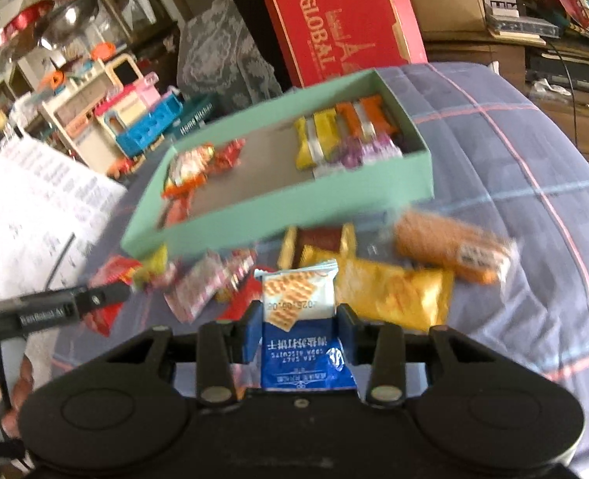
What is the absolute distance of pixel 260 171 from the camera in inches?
15.80

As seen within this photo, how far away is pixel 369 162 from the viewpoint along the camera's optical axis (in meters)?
0.249

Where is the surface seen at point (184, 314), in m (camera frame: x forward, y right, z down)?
(0.278, -0.115, 0.077)

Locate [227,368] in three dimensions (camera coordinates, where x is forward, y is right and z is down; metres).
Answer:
(0.065, -0.017, 0.032)

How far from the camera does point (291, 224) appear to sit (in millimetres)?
298

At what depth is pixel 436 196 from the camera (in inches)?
10.33

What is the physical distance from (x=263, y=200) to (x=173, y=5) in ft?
4.872

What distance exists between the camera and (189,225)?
302 mm

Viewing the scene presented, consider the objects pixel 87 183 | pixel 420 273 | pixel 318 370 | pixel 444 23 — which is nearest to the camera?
pixel 318 370

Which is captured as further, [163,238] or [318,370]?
[163,238]

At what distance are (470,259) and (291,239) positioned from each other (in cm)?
17.1

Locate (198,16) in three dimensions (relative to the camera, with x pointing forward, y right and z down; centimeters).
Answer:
(95.9, -43.6, -99.8)

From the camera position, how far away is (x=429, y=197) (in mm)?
264

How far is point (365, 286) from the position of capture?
224 millimetres

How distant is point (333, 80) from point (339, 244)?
0.281 meters

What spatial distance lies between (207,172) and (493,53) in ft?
2.384

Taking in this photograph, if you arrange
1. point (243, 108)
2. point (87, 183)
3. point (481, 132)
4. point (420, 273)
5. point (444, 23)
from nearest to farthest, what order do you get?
point (420, 273)
point (481, 132)
point (444, 23)
point (87, 183)
point (243, 108)

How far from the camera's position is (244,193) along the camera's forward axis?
384 millimetres

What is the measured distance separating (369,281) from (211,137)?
1.254ft

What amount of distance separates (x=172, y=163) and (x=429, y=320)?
447mm

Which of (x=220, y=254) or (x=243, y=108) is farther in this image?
(x=243, y=108)

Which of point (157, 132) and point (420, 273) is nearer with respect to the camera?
point (420, 273)

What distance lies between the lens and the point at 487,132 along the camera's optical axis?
0.936 ft
